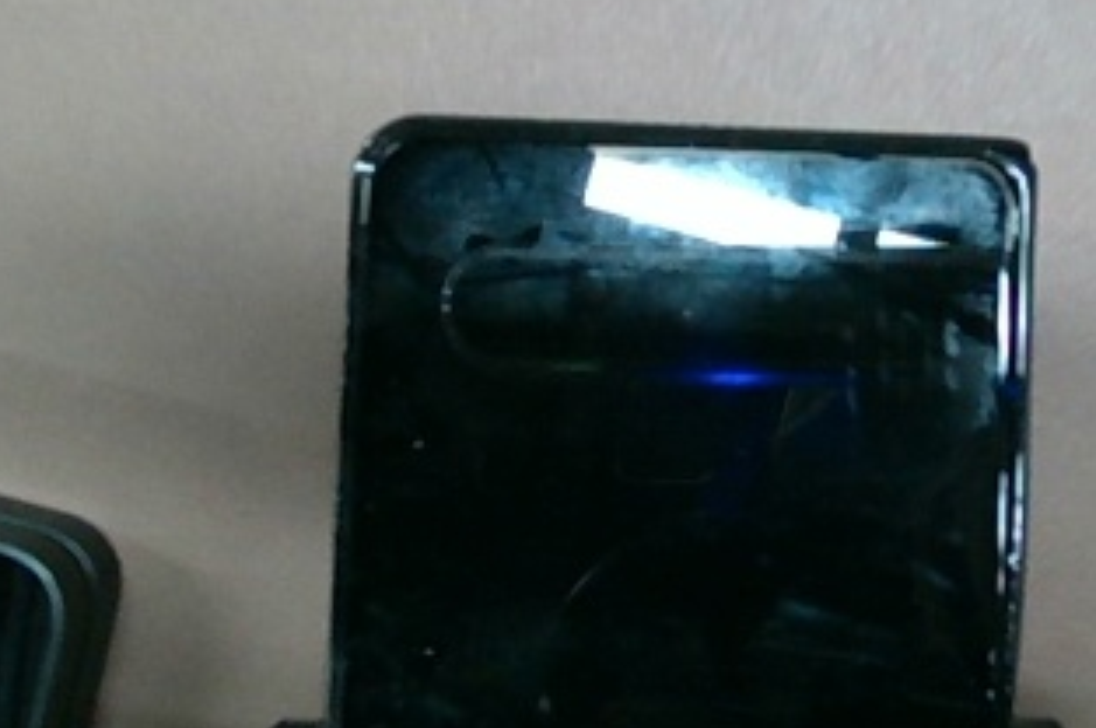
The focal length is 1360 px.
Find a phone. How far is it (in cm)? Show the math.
Location: (681, 533)
Edge pixels: (339, 596), (1018, 625)
Span in the image = sqrt((1018 - 339)^2 + (625 - 596)^2) = 680 px
Physical span: about 6.7 cm
Depth = focal length * physical span / span in the image = 1360 * 6.7 / 680 = 13.4 cm
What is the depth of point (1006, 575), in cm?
13.2
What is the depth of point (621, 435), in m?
0.133
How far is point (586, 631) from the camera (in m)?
0.132
